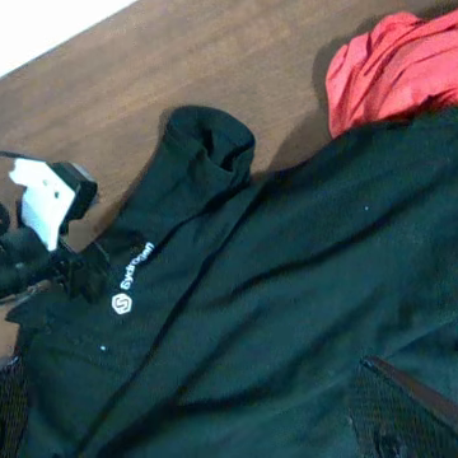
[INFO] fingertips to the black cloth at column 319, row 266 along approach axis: 27.3 cm
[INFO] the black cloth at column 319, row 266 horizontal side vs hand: Right
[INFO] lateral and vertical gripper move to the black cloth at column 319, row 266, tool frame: Right: 12.5 cm / down: 12.7 cm
